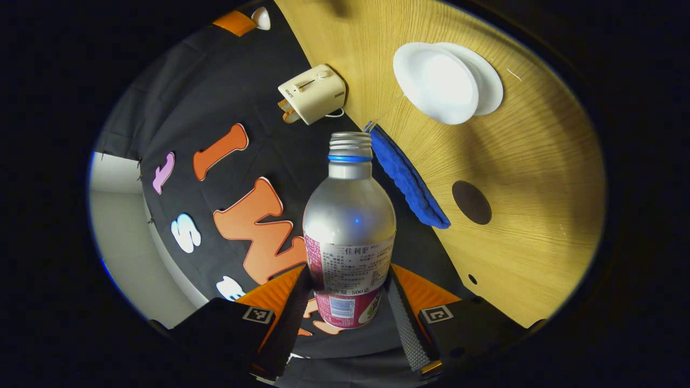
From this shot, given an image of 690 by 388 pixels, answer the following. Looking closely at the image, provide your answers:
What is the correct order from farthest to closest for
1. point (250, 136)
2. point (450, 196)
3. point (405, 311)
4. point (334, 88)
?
point (250, 136) > point (334, 88) > point (450, 196) > point (405, 311)

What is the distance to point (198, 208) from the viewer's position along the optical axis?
0.553 m

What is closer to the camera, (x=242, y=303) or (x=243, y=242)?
(x=242, y=303)

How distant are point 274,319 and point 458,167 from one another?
274 mm

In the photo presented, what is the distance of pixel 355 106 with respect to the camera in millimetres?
416

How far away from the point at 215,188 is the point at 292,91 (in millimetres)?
508

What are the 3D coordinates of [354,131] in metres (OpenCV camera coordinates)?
(0.038, -0.248, 0.540)

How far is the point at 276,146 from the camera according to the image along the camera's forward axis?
549 millimetres

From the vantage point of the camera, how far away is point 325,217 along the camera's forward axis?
0.307 feet

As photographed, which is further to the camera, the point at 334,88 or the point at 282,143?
the point at 282,143

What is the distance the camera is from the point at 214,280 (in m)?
0.518

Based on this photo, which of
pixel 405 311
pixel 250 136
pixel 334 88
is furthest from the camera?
pixel 250 136

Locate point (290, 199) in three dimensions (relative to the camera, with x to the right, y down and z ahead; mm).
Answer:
(-170, 12, 530)

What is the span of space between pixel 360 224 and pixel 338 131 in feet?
1.715

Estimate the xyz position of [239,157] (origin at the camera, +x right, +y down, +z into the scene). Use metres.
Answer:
(-0.392, -0.169, 0.550)

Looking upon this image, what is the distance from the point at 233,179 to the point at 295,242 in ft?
1.159

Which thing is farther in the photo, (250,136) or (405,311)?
(250,136)

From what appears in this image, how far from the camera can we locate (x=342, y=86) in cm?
34.5

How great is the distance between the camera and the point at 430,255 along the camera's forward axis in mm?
516

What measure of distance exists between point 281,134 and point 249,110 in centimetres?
16.6

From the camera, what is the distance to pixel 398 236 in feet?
1.717

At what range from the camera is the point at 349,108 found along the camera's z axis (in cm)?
46.8

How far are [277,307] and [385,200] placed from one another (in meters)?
0.098
